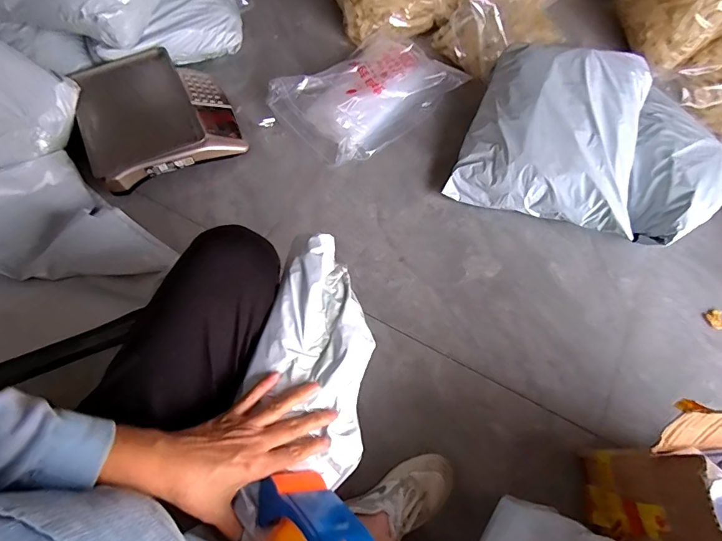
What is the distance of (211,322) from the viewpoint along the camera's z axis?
419 millimetres

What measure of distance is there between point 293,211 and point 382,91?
1.276ft

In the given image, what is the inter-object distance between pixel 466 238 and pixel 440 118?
1.129 feet

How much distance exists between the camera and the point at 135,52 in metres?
0.959

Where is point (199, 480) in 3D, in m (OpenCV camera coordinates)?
(-0.139, 0.180, 0.351)

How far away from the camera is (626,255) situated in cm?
92.5

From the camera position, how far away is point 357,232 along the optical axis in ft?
3.027

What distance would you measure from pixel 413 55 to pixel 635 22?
637mm

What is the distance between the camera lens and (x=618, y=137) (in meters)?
0.872

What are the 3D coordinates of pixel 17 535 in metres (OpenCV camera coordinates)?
(-0.169, 0.130, 0.201)

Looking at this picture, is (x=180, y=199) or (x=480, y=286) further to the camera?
(x=180, y=199)

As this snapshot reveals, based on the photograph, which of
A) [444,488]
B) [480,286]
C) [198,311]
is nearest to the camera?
[198,311]

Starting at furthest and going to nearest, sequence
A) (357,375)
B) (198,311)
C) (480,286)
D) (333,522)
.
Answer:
(480,286), (357,375), (198,311), (333,522)

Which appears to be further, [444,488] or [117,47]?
[117,47]

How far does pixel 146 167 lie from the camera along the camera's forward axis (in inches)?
35.56

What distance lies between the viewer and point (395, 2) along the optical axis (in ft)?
3.530

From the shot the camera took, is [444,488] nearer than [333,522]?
No

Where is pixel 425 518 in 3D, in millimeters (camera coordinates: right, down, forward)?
(106, 406, 669)

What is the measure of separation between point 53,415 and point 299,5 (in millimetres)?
1271

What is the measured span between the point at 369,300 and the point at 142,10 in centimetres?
82.9

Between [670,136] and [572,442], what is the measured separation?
714mm

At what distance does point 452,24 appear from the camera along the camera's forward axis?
42.14 inches

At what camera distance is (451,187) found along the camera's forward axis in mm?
952
